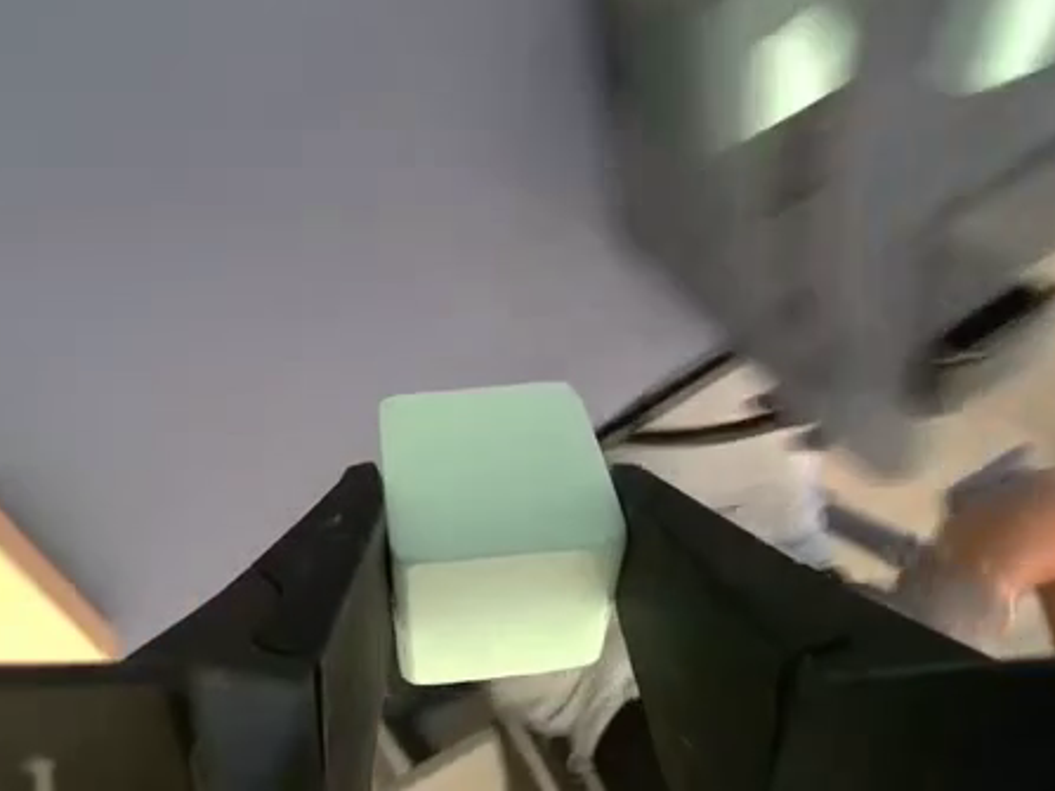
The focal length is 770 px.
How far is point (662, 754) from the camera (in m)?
0.08
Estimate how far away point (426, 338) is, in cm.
18.5
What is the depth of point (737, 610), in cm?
6.5
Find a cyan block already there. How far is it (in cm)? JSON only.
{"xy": [506, 527], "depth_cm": 9.2}
